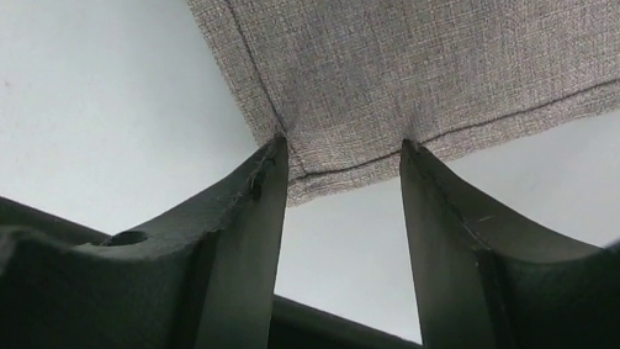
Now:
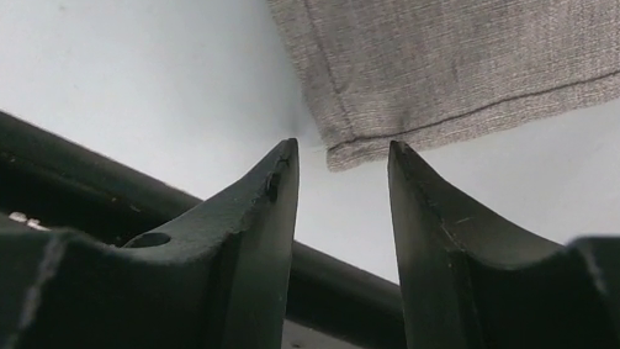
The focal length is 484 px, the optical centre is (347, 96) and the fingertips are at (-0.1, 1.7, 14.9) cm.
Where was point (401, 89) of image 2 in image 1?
[346, 126]
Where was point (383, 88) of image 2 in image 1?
[329, 125]
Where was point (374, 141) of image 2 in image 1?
[325, 176]
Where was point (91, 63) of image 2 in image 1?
[44, 121]
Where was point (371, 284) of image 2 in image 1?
[344, 325]
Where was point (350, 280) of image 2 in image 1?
[322, 321]
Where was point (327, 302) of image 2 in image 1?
[297, 343]
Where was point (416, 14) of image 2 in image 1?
[355, 54]
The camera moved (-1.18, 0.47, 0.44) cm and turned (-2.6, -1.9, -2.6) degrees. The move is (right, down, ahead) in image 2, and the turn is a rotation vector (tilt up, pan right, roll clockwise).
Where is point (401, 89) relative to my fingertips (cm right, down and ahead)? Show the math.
Same point in image 1: (346, 126)
Lens distortion: small
With the camera's turn undone = (346, 126) rotated by (2.6, 1.9, 2.6) degrees = (361, 104)
Parallax in x = 361 − 401 = -40 px
Pixels from centre = 361 − 347 = 14 px
Depth = (focal length × move right − pixels from centre × move ahead) / parallax = (484 × (-1.18) − 14 × 0.44) / (-40) = (-571.12 − 6.16) / (-40) = -577.28 / (-40) = 14.4 cm
Right of the camera = (x − centre x) × depth / focal length = (401 − 347) × 14.4 / 484 = 1.6 cm
Down from the camera = (y − centre y) × depth / focal length = (89 − 96) × 14.4 / 484 = -0.2 cm
Offset = (right, down, depth) − fingertips = (1.6, -0.2, 14.4) − (-0.1, 1.7, 14.9) = (1.7, -1.9, -0.5) cm
Is that point where the fingertips would close? maybe
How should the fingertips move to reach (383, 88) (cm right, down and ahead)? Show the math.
Same point in image 1: (329, 125)
Lens distortion: small
With the camera's turn undone = (329, 125) rotated by (2.6, 1.9, 2.6) degrees = (344, 103)
Parallax in x = 344 − 383 = -39 px
Pixels from centre = 344 − 347 = -3 px
Depth = (focal length × move right − pixels from centre × move ahead) / parallax = (484 × (-1.18) − (-3) × 0.44) / (-39) = (-571.12 − (-1.32)) / (-39) = -569.8 / (-39) = 14.6 cm
Right of the camera = (x − centre x) × depth / focal length = (383 − 347) × 14.6 / 484 = 1.1 cm
Down from the camera = (y − centre y) × depth / focal length = (88 − 96) × 14.6 / 484 = -0.2 cm
Offset = (right, down, depth) − fingertips = (1.1, -0.2, 14.6) − (-0.1, 1.7, 14.9) = (1.2, -1.9, -0.3) cm
Is that point where the fingertips would close? maybe
